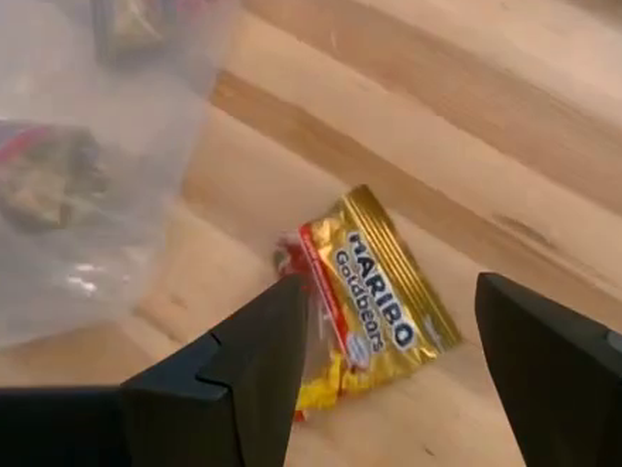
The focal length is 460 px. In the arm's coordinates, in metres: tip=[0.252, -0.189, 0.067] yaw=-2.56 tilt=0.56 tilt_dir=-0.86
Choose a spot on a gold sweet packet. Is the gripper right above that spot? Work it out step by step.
Gold sweet packet: at (382, 331)
Where the gripper would land: (396, 295)
Offset right in the image ~ -0.006 m
Offset up in the image ~ -0.014 m
Image right, in the arm's axes = (cos(yaw), sin(yaw)) = (cos(-2.56), sin(-2.56)) = (-0.836, -0.549)
Image up, in the arm's axes = (-sin(yaw), cos(yaw)) = (0.549, -0.836)
Move = offset right * image right + offset up * image up = -0.006 * (-0.836, -0.549) + (-0.014) * (0.549, -0.836) = (-0.003, 0.015) m
Goal = tip + move = (0.252, -0.189) + (-0.003, 0.015) = (0.249, -0.174) m
Distance to move = sqrt((-0.003)**2 + 0.015**2) = 0.015 m
Lined up (within 0.02 m)? 0.015 < 0.02, so yes
